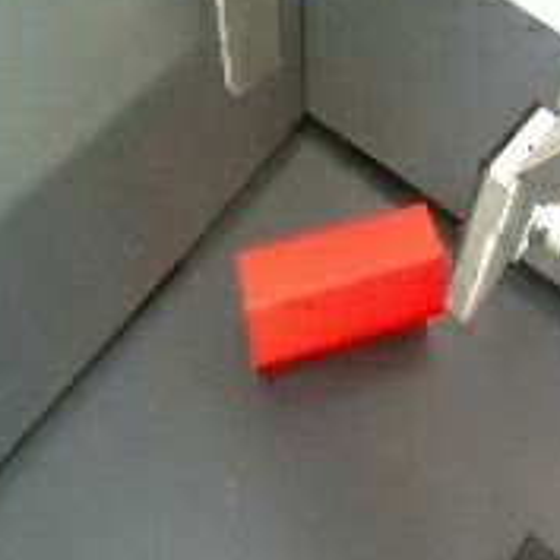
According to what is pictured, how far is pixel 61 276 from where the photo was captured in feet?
0.846

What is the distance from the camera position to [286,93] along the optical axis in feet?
1.090

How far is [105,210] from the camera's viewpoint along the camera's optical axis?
0.269 metres

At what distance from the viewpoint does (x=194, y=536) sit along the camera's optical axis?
23.3 centimetres

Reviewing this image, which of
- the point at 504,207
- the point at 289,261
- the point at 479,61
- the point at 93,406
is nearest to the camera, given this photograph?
the point at 504,207

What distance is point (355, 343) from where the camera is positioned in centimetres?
27.3

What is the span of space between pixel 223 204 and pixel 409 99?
5.03 inches

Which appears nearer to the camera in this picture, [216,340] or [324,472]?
[324,472]

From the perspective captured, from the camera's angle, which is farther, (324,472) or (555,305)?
(555,305)

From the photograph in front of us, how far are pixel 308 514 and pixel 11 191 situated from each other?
0.601 feet

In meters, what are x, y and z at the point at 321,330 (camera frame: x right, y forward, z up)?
(0.021, 0.243, -0.019)

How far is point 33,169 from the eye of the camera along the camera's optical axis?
0.820 feet

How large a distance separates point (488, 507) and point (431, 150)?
0.524 feet

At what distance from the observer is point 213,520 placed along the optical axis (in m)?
0.236

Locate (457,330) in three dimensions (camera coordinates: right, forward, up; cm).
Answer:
(10.0, 27.3, -2.1)

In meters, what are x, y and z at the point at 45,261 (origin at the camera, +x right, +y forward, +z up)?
(-0.116, 0.254, 0.007)

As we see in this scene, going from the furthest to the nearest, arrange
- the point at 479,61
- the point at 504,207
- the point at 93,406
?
the point at 479,61 > the point at 93,406 > the point at 504,207

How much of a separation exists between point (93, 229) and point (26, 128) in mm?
47

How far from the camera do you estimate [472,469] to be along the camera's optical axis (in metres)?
0.239

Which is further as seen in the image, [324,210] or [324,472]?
[324,210]

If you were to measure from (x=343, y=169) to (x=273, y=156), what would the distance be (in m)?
0.048

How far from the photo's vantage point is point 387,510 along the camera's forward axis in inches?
9.19

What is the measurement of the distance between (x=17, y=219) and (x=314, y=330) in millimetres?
149
